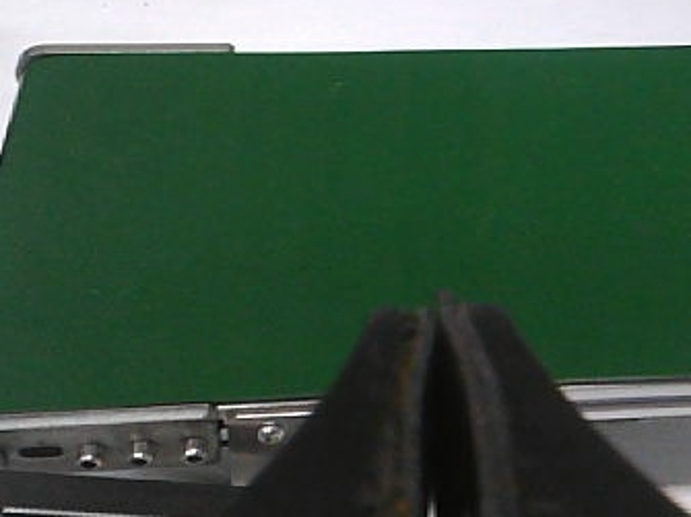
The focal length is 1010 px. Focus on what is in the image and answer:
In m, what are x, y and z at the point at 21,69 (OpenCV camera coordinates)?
(-0.121, -0.071, 0.385)

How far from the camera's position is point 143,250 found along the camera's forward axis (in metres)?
0.33

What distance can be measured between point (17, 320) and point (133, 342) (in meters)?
0.04

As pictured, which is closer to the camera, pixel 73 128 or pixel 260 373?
pixel 260 373

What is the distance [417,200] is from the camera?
346mm

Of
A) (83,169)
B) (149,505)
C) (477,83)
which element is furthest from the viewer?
(477,83)

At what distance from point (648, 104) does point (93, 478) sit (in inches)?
9.14

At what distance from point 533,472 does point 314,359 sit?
22.9 cm

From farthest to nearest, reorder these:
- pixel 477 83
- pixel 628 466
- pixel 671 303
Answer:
1. pixel 477 83
2. pixel 671 303
3. pixel 628 466

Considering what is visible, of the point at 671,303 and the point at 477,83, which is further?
the point at 477,83

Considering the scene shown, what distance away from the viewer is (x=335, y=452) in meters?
0.09

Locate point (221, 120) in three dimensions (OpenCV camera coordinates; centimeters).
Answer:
(-4.5, -5.0, 36.8)

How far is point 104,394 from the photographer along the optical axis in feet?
0.99

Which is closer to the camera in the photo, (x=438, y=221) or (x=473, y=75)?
(x=438, y=221)

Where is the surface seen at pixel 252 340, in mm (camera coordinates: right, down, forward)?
(-28, 24, 312)

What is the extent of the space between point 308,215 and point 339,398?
0.809 feet

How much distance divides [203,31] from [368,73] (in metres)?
0.14

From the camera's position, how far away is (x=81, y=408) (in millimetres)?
299

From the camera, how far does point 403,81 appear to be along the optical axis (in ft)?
1.25

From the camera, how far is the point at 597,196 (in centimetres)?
34.7

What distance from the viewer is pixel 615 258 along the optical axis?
33.1 cm

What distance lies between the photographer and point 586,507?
0.08 meters

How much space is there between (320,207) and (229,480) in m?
0.09
